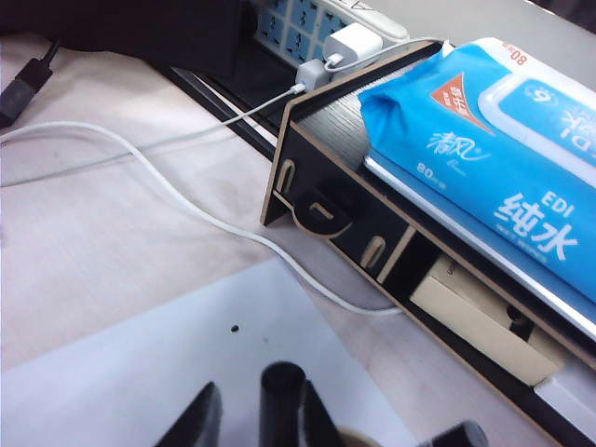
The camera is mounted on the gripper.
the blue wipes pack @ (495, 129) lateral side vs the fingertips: Right
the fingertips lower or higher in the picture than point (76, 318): Lower
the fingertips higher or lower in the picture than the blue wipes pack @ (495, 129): Lower
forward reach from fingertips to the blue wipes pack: 14.7 centimeters
